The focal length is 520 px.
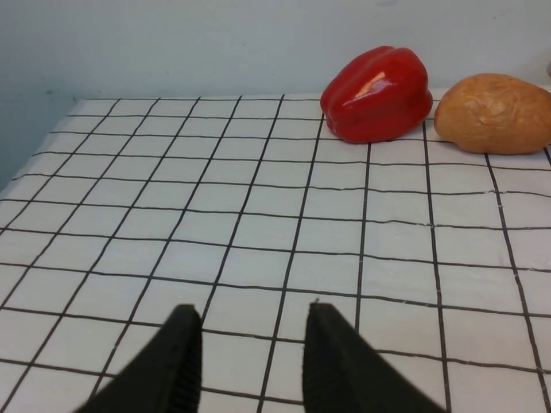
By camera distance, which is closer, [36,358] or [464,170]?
[36,358]

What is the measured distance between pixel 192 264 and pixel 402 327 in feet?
0.467

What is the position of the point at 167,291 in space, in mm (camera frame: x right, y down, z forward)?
(-70, 56, 333)

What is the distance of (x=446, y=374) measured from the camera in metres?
0.273

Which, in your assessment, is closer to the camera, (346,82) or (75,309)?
(75,309)

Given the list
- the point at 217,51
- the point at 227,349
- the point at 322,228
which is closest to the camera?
the point at 227,349

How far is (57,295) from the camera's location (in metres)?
0.335

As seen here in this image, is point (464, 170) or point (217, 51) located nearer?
point (464, 170)

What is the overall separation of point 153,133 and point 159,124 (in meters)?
0.019

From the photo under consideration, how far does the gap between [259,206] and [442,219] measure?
133 millimetres

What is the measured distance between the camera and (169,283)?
338 mm

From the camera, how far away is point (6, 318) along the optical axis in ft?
1.052

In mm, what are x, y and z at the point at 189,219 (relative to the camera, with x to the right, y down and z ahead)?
(-66, 10, 392)

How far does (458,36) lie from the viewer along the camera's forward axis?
0.515 m

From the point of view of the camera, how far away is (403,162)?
43.7cm

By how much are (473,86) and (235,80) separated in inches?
9.83

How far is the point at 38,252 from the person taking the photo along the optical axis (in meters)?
0.371

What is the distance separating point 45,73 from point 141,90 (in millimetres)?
112

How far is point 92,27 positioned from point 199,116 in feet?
0.494

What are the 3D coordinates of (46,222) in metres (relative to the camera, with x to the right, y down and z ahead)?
(-0.181, 0.013, 0.399)

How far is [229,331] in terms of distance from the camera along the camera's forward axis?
0.994 feet

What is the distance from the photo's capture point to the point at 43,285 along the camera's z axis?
1.126ft

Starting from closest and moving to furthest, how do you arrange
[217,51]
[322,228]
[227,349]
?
[227,349] → [322,228] → [217,51]
